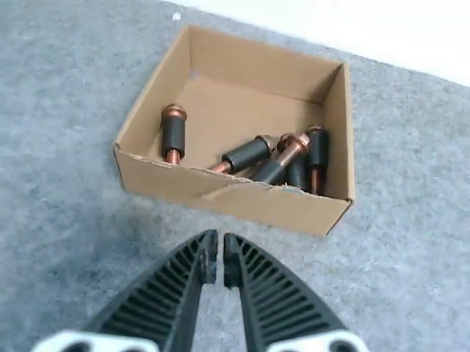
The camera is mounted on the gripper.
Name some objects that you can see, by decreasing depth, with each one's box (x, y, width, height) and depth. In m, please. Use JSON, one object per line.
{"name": "cardboard box", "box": [114, 26, 241, 209], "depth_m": 0.332}
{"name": "copper bolt black sleeve", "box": [162, 104, 25, 60], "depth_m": 0.273}
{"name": "copper bolt black sleeve", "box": [306, 125, 23, 69], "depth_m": 0.268}
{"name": "copper bolt black sleeve", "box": [221, 136, 54, 38], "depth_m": 0.261}
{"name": "copper bolt black sleeve", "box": [286, 153, 24, 38], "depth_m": 0.257}
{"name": "copper bolt black sleeve", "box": [250, 133, 59, 51], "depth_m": 0.250}

